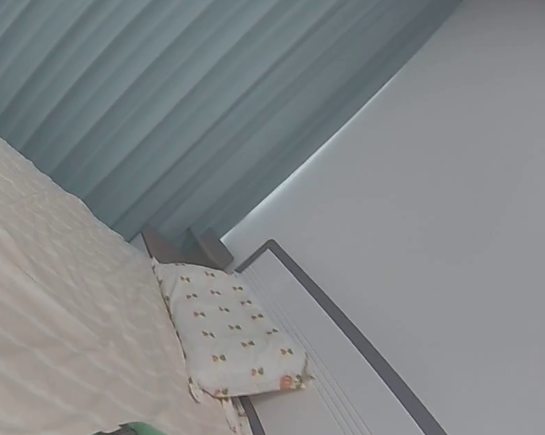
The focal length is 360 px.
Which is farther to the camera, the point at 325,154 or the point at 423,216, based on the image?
the point at 325,154

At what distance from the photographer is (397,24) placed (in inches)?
76.63

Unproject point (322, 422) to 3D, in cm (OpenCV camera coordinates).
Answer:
(17.5, 57.4, 97.2)

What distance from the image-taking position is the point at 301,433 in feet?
3.189

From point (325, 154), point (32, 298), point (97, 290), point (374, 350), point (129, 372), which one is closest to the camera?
point (32, 298)

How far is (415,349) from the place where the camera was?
101.6cm

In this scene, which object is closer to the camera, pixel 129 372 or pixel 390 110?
pixel 129 372

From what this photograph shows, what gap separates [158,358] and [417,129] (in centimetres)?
146.7

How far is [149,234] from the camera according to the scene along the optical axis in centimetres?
177.9

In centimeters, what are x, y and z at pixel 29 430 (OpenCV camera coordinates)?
(-29.9, 28.5, 34.2)

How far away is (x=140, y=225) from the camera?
1748mm

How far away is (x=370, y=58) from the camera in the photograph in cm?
194.8

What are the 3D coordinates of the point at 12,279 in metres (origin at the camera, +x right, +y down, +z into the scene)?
(-0.482, 0.113, 0.546)

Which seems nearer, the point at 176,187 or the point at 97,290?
the point at 97,290

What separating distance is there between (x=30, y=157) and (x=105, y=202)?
16.71 inches

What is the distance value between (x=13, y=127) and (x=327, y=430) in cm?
165.3

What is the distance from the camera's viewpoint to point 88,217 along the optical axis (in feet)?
3.974

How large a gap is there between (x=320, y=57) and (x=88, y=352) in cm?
172.9

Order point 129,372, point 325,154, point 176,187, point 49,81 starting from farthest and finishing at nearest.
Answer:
point 325,154, point 176,187, point 49,81, point 129,372

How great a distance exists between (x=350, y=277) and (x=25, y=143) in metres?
1.455

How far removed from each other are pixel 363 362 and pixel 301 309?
33.2 centimetres

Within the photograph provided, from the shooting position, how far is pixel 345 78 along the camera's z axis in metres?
1.932

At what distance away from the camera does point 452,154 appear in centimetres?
145.6
